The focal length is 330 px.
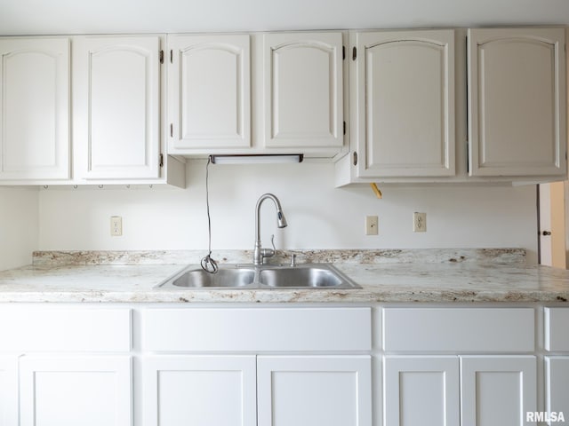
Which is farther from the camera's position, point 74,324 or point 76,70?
point 76,70

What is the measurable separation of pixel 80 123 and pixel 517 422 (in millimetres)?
2188

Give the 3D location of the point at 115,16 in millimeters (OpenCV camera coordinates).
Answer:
(-754, -877, 1451)

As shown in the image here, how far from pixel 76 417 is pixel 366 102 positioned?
1751 millimetres

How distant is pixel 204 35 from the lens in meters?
1.51

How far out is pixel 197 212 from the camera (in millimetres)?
1857

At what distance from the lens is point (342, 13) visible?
144 cm

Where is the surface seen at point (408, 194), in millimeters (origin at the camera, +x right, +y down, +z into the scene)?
(704, -103, 1850)

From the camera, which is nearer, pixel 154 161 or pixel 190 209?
pixel 154 161

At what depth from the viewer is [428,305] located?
1.20 meters

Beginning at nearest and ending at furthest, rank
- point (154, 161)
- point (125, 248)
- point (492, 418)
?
point (492, 418) → point (154, 161) → point (125, 248)

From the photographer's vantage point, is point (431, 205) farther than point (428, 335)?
Yes

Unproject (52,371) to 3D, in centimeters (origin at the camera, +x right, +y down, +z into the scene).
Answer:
(-86, 59, 122)

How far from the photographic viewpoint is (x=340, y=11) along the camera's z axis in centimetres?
143

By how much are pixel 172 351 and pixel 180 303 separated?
180mm

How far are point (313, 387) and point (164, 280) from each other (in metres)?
0.74

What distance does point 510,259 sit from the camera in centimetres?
181

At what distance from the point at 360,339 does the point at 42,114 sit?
1.73m

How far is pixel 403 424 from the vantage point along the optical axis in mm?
1194

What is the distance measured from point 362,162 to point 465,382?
0.95 meters

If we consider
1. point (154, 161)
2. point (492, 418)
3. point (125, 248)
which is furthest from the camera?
point (125, 248)

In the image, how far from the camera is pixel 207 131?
1.51 meters

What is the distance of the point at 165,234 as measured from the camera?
1853 millimetres
